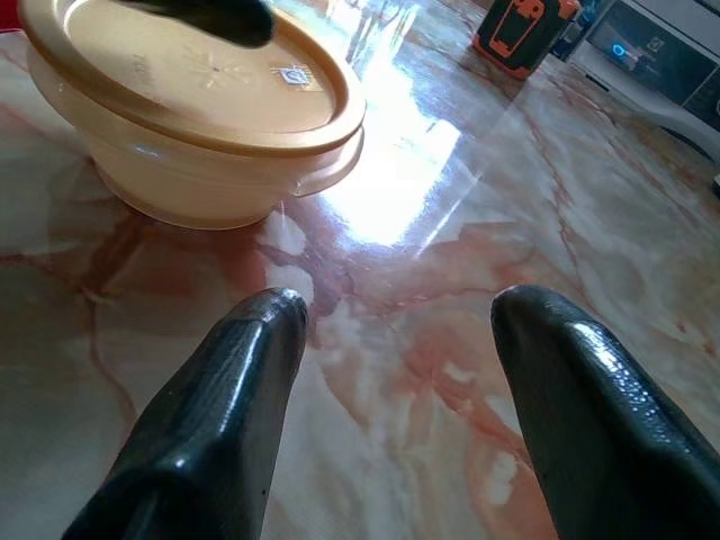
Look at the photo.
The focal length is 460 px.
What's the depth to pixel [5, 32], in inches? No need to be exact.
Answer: 8 inches
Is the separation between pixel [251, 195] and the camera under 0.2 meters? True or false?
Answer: true
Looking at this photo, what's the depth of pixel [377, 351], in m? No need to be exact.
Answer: 0.18 meters
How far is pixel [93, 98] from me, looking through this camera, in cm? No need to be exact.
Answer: 12 centimeters
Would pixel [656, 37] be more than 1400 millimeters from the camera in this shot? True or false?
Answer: false
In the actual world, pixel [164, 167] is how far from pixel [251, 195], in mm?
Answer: 32 millimeters
